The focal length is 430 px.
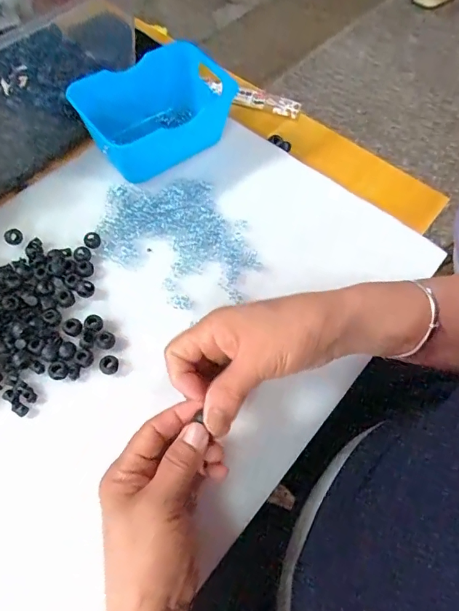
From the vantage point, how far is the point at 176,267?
40.4 cm

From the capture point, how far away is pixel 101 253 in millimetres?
407

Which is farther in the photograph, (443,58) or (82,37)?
(443,58)

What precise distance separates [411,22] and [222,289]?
4.359ft

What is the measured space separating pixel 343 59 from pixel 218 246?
1.173 meters

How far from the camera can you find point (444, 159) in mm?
1166

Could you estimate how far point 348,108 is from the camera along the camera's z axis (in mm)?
1229

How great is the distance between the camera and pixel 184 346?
0.952 feet

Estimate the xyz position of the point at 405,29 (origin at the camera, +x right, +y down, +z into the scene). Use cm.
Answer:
(53.0, -83.2, 128.1)

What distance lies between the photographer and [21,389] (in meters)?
0.345

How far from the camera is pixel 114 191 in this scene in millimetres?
440

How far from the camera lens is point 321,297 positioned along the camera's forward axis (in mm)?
293

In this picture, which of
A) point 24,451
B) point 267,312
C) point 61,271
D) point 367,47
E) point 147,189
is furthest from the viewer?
point 367,47

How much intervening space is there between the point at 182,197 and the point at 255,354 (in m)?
0.230

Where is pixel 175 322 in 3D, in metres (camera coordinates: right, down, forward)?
(-0.048, 0.015, 0.378)

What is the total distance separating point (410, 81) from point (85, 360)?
52.35 inches

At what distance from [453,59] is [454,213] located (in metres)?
0.599

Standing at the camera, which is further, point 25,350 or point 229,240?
point 229,240

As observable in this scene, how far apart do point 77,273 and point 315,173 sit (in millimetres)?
270

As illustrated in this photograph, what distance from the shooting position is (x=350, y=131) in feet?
4.065

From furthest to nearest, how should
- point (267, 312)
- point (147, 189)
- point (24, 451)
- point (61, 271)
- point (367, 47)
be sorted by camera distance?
point (367, 47), point (147, 189), point (61, 271), point (24, 451), point (267, 312)

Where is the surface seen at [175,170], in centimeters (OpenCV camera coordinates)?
(-5.9, -14.7, 46.3)
